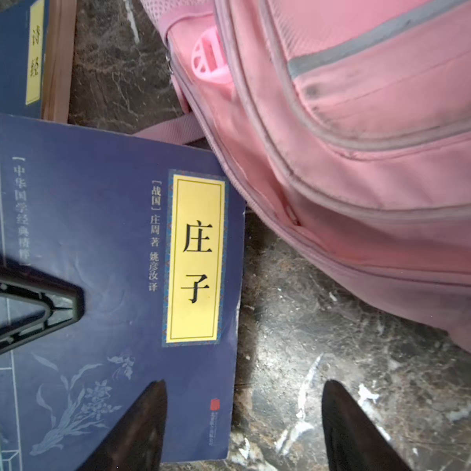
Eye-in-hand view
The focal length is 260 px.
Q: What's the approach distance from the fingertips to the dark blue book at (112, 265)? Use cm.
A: 5.9
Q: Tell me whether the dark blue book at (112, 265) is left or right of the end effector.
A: left
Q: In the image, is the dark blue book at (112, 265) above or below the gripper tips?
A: above
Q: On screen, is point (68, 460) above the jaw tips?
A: no
